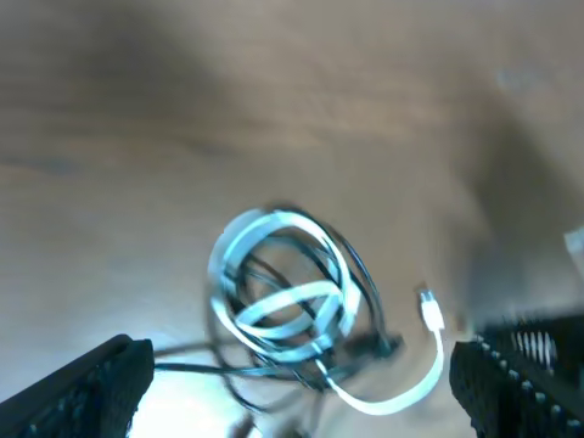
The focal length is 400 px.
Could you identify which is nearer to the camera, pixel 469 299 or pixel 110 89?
pixel 110 89

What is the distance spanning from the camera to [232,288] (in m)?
0.259

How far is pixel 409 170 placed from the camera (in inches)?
12.90

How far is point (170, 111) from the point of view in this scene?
0.253 m

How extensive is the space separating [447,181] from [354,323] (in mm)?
151

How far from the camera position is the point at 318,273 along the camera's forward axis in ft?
0.936

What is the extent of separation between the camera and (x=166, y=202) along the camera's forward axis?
0.247m

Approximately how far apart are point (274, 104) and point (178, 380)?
0.193m

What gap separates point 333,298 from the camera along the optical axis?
0.288 m

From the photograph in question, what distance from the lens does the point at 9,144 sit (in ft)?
0.712

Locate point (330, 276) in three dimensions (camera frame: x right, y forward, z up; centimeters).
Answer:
(2.8, 28.9, -4.2)

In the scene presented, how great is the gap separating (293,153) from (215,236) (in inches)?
3.23

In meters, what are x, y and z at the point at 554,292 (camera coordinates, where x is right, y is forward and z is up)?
(0.268, 0.392, -0.076)

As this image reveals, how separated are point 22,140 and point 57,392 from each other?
200 millimetres

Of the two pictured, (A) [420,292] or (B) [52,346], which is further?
(A) [420,292]

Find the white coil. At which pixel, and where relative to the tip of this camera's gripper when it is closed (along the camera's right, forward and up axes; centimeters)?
(282, 286), offset (-0.8, 17.8, -1.3)

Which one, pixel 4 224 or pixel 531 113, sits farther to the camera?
pixel 531 113

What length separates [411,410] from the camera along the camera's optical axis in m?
0.309
